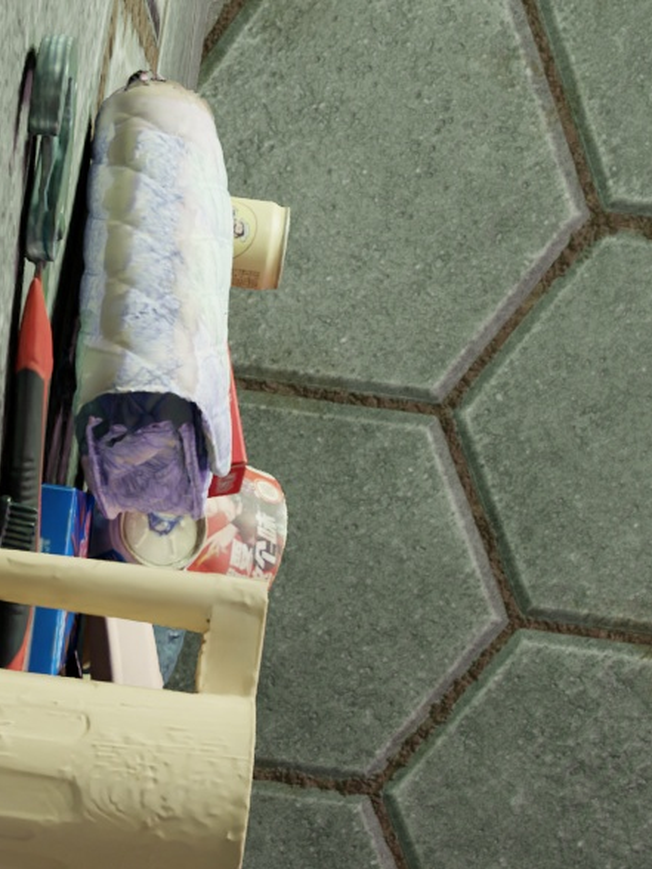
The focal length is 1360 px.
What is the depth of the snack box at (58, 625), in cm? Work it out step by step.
Edge pixels: (68, 486), (52, 675)
True size ≈ 9.3 cm
Size in the image = √((68 - 52)² + (675 - 486)²) = 190 px
Depth = focal length × true size / size in the image = 1360 × 9.3 / 190 = 66.6 cm
